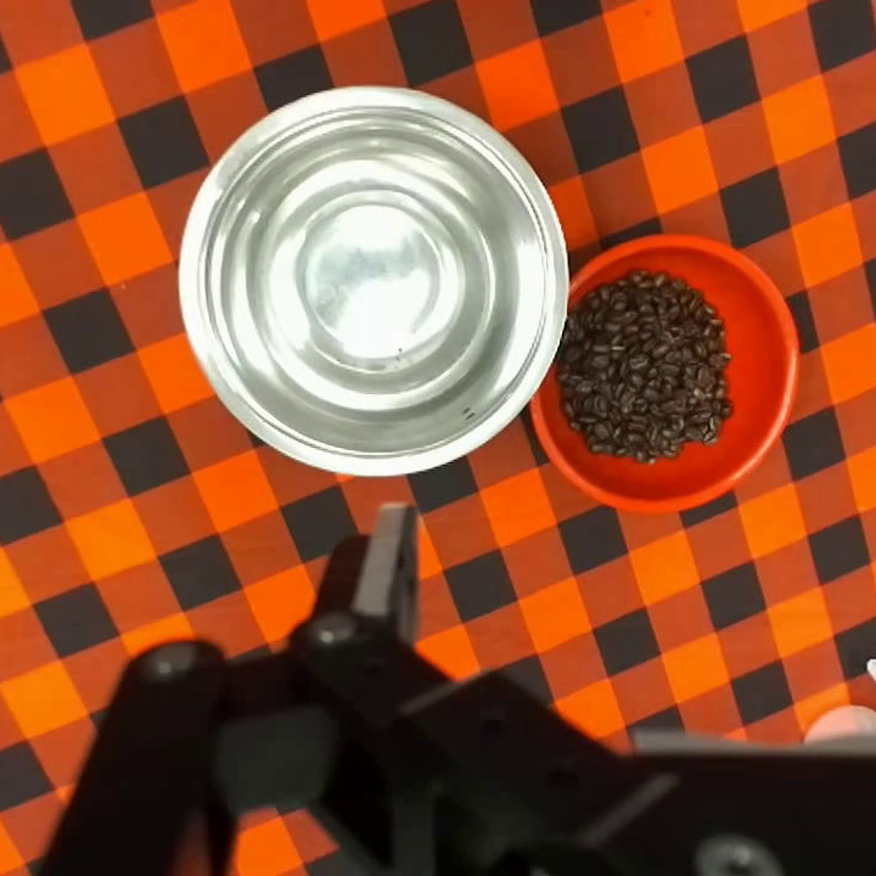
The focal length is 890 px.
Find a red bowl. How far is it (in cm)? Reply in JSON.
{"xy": [761, 347], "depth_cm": 54.2}
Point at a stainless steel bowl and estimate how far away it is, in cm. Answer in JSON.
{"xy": [376, 285], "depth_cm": 47.3}
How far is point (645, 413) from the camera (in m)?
0.534
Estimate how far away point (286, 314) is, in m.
0.461
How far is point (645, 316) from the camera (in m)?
0.526
